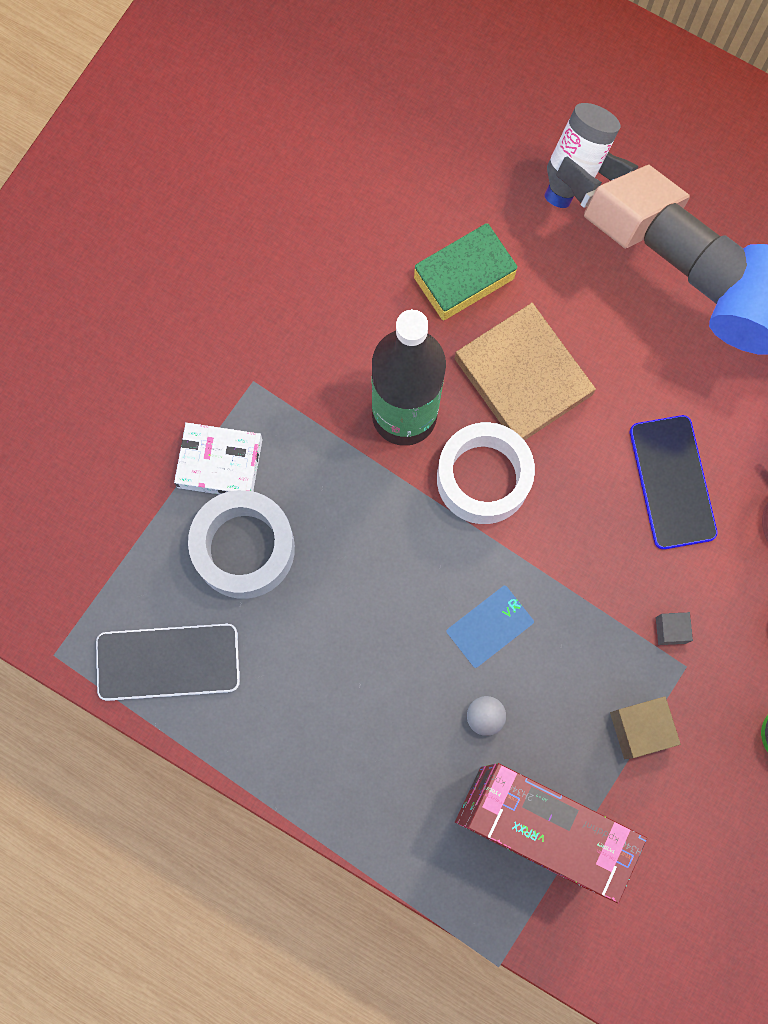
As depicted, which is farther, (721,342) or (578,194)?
(721,342)

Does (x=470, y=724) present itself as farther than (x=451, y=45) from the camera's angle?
No

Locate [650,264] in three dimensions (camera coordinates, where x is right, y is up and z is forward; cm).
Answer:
(31.7, 29.5, 157.5)

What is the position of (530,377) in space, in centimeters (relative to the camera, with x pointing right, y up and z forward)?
(16.8, 15.4, 151.7)

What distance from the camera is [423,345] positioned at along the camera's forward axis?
4.168 feet

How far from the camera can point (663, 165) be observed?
5.255 feet

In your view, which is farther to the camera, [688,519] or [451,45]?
[451,45]

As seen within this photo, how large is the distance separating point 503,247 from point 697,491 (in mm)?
360

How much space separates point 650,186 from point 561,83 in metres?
0.310

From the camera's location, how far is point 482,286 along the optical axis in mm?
1529

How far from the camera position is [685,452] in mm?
1520

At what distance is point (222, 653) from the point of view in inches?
57.77

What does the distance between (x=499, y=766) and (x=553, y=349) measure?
51.7cm

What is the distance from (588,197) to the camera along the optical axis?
1356 mm

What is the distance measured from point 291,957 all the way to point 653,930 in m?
0.876

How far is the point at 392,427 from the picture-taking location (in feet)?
4.795

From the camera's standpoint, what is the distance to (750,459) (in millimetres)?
1527
